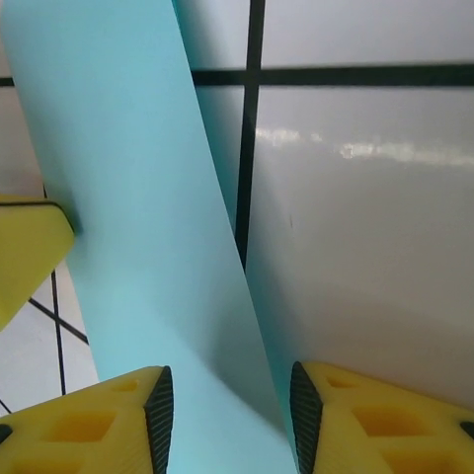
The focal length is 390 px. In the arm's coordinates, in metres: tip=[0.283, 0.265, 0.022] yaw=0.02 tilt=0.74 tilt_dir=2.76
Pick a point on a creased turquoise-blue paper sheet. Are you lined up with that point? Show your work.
Creased turquoise-blue paper sheet: at (102, 76)
Spot straight below the gripper: (253, 370)
Gap right in the picture ≈ -0.053 m
Gap up in the picture ≈ 0.079 m
Picture right, in the arm's axes = (cos(yaw), sin(yaw)) = (cos(0.02), sin(0.02)) = (1.000, 0.020)
Picture up, in the arm's axes = (-sin(yaw), cos(yaw)) = (-0.020, 1.000)
Move = gap right × picture right + gap up × picture up = -0.053 × (1.000, 0.020) + 0.079 × (-0.020, 1.000) = (-0.055, 0.078) m
Target = tip + move = (0.283, 0.265) + (-0.055, 0.078) = (0.228, 0.343) m
Length of the move = √((-0.055)² + 0.078²) = 0.095 m
Lined up (within 0.02 m)? 0.095 ≥ 0.02, so no
